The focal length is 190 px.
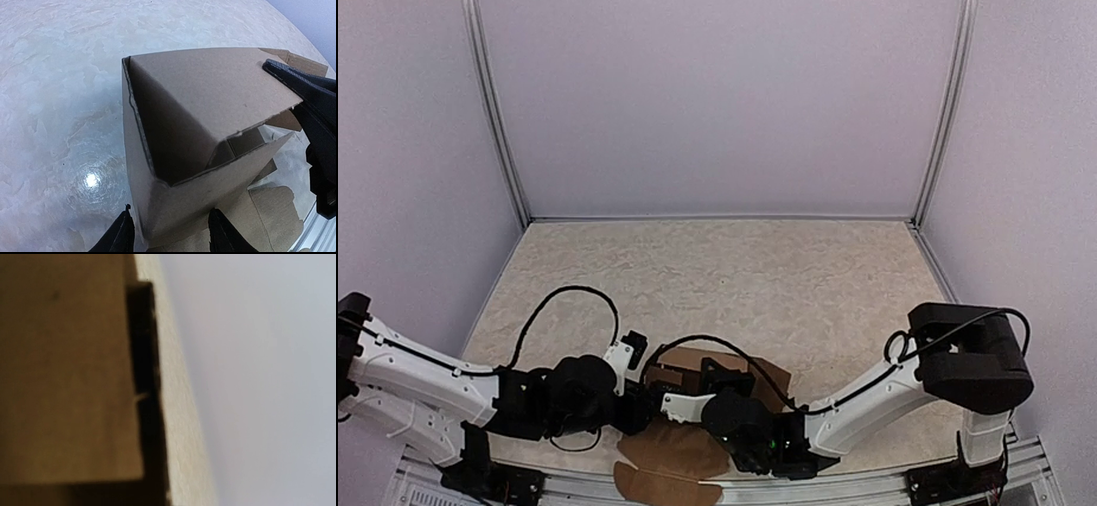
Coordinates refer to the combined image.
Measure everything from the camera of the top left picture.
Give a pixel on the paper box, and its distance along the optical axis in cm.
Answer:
(210, 100), 6.5 cm

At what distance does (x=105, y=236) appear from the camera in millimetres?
66

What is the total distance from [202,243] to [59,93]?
204 millimetres

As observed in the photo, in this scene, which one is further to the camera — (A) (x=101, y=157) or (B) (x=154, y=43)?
(B) (x=154, y=43)

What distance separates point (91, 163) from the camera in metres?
0.151

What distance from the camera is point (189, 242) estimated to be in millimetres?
139

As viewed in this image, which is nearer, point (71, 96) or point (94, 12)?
point (71, 96)

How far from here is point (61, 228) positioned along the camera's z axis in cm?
12.0

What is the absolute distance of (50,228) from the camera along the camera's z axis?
11.7cm

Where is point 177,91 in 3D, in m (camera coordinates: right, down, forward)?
(0.003, -0.013, 0.068)

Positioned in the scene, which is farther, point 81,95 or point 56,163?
point 81,95

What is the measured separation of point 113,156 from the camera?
0.520ft

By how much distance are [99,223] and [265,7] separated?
65.6cm

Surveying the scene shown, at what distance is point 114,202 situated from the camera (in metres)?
0.141

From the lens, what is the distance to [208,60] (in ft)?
0.296

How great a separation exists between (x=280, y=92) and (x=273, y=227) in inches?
6.31

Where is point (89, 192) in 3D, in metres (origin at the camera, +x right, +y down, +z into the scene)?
(-0.066, 0.056, 0.140)

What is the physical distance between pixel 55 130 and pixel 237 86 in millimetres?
160
